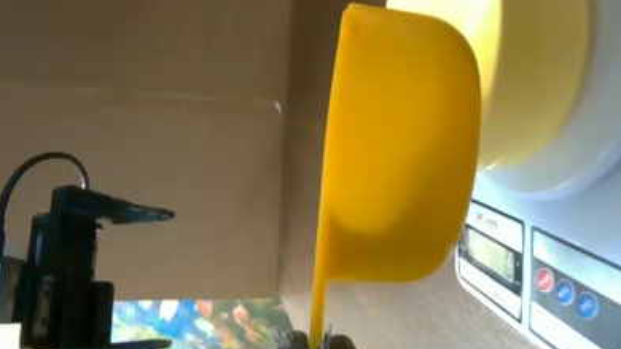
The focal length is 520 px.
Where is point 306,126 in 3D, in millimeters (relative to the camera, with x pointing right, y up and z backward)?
(-6, 78, -845)

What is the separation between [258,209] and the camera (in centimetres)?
104.2

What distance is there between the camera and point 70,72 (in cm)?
94.9

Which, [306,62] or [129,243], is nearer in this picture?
[306,62]

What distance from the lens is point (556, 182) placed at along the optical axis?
21.4 cm

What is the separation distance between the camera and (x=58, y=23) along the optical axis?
931mm

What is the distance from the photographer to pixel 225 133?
3.303 ft

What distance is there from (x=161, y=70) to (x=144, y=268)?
38.7cm

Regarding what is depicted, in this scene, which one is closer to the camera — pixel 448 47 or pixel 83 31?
pixel 448 47

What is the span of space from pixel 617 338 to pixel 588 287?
0.074 feet

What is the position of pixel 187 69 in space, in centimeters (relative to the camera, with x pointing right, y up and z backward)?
(-23.1, 19.7, -97.6)

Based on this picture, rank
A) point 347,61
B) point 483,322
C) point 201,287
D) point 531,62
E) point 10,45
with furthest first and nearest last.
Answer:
point 201,287, point 10,45, point 483,322, point 531,62, point 347,61

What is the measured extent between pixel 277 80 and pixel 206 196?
26.7cm

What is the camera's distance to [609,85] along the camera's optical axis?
18.3 centimetres

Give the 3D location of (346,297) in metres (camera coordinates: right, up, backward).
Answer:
(0.043, -0.146, -0.619)

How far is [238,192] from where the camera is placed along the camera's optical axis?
103.1 centimetres

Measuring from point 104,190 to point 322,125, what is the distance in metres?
0.492

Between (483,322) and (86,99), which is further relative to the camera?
(86,99)

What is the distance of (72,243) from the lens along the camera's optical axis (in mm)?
398

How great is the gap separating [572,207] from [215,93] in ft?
2.761

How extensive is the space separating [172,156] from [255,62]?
0.788 ft

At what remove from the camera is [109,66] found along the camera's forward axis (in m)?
0.956

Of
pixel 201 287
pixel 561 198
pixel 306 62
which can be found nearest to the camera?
pixel 561 198
